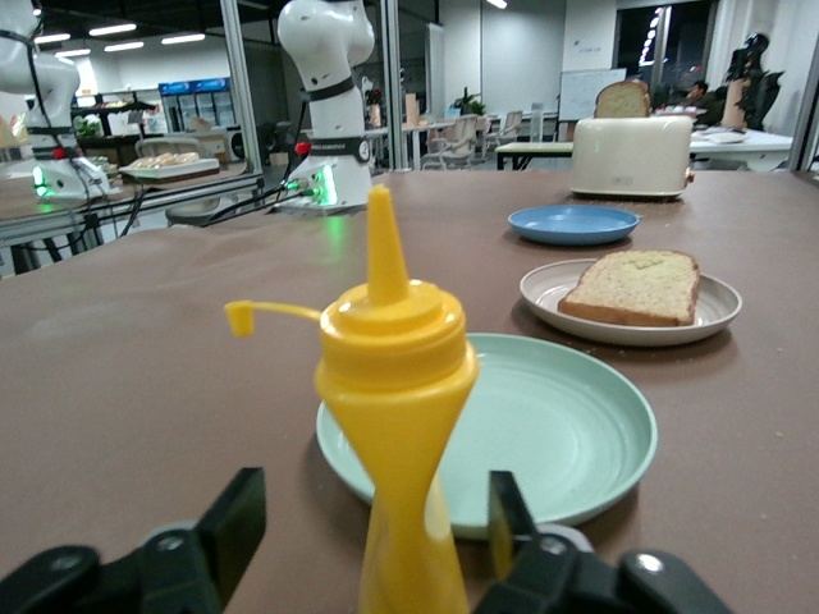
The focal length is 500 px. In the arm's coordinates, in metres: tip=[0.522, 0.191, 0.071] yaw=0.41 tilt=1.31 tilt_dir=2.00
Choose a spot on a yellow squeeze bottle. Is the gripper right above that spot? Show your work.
Yellow squeeze bottle: at (397, 384)
Where the gripper would land: (379, 489)
Gap right in the image ≈ 0.010 m
Gap up in the image ≈ -0.029 m (measured in the arm's xy plane; from this camera angle, the point appears above the landing spot)
Image right, in the arm's axes = (cos(yaw), sin(yaw)) = (cos(0.41), sin(0.41)) = (0.917, 0.399)
Image up, in the arm's axes = (-sin(yaw), cos(yaw)) = (-0.399, 0.917)
Move = gap right × image right + gap up × image up = 0.010 × (0.917, 0.399) + (-0.029) × (-0.399, 0.917) = (0.021, -0.023) m
Goal = tip + move = (0.522, 0.191) + (0.021, -0.023) = (0.543, 0.168) m
Length of the move = √(0.021² + (-0.023)²) = 0.031 m
Lined up (within 0.02 m)? 0.031 ≥ 0.02, so no
